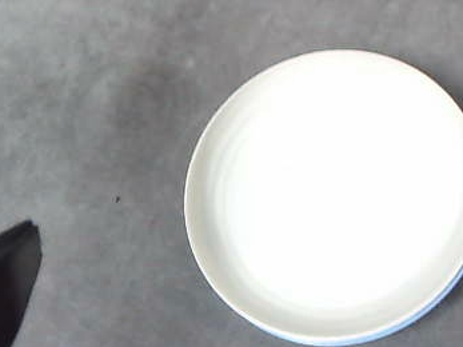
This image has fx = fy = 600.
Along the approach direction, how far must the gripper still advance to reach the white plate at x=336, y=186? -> About 10.6 inches.
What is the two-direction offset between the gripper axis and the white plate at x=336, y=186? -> 2.1 inches right and 5.6 inches down.
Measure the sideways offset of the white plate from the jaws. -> 2.1 inches right.
